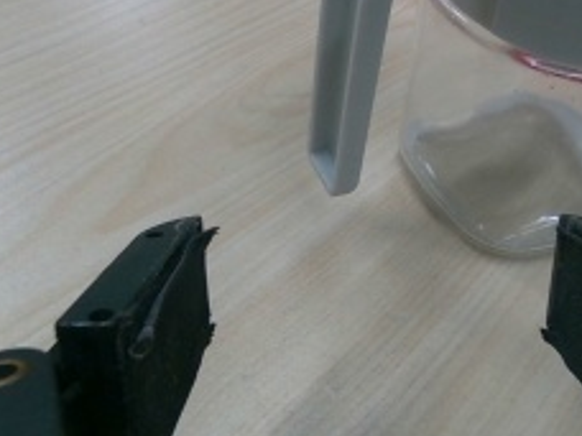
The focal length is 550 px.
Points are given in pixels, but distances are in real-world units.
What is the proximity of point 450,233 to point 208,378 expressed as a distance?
0.085 meters

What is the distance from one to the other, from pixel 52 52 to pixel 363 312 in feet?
0.613

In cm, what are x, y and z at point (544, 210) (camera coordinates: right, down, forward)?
(8.1, -0.2, 17.0)

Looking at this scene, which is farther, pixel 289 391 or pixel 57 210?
pixel 57 210

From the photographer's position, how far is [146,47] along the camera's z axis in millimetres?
253

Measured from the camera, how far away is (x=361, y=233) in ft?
0.560

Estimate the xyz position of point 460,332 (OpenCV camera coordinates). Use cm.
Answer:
(4.6, 3.1, 14.5)

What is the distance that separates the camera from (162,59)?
24.4 centimetres

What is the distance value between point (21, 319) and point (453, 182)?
13.3 centimetres

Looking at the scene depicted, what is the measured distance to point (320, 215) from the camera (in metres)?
0.177

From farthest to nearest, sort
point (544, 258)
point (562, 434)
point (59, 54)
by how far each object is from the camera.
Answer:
point (59, 54)
point (544, 258)
point (562, 434)

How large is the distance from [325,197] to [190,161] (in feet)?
0.166

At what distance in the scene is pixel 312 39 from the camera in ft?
0.839

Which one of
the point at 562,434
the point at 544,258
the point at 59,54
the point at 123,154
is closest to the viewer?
the point at 562,434

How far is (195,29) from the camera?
264 mm

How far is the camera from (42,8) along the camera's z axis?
0.279 meters

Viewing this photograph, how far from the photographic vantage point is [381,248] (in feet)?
0.545

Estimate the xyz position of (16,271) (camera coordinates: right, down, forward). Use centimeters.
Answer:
(-7.8, 1.5, 16.5)

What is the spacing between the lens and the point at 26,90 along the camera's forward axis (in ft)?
0.749

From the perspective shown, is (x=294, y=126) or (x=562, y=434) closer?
(x=562, y=434)

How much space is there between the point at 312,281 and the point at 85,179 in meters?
0.088
